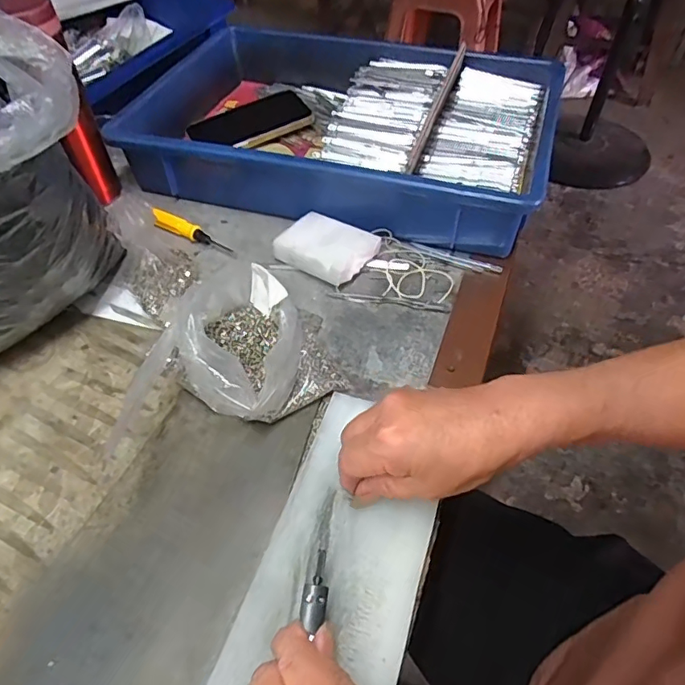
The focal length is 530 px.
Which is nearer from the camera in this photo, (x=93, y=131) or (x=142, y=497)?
(x=142, y=497)

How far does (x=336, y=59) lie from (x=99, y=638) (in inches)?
26.54

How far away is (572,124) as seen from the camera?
1708 millimetres

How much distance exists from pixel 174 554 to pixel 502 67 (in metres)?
0.594

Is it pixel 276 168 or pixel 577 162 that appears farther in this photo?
pixel 577 162

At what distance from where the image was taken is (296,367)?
39.4cm

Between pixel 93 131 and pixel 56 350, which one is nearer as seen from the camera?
pixel 56 350

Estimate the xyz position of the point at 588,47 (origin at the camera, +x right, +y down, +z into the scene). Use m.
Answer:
(0.839, -1.004, 1.788)

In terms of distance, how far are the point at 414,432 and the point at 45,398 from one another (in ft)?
0.951

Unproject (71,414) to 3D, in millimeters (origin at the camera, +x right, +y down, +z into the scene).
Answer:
(-203, 54, 394)

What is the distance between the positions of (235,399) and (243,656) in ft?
0.490

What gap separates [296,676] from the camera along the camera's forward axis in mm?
235

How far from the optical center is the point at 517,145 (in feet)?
1.704

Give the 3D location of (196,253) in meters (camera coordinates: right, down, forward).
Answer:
(-0.142, -0.086, 0.511)

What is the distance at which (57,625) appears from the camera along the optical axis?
30.1cm

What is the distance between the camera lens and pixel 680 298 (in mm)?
1278

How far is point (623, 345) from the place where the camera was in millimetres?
1211

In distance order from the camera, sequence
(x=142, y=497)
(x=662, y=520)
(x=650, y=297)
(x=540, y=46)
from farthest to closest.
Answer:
(x=540, y=46) > (x=650, y=297) > (x=662, y=520) > (x=142, y=497)

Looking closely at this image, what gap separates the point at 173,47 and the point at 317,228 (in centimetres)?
37.4

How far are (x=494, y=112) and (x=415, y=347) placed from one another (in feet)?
0.987

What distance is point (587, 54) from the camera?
1814mm

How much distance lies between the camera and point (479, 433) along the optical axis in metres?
0.286

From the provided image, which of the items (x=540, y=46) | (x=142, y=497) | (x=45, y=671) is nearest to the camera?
(x=45, y=671)
